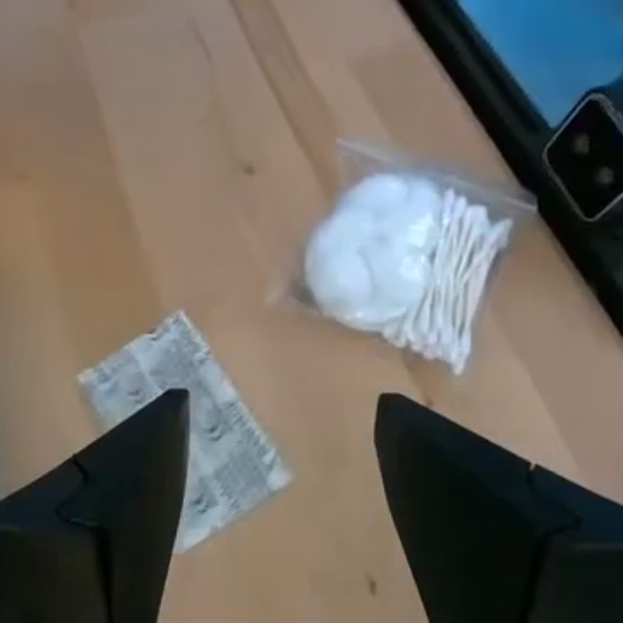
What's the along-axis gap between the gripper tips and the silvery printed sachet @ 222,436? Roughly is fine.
Close to 109 millimetres.

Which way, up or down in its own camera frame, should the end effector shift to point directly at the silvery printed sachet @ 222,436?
Head down to aim at the silvery printed sachet @ 222,436.

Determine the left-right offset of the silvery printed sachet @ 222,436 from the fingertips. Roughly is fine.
14 millimetres to the left, roughly.

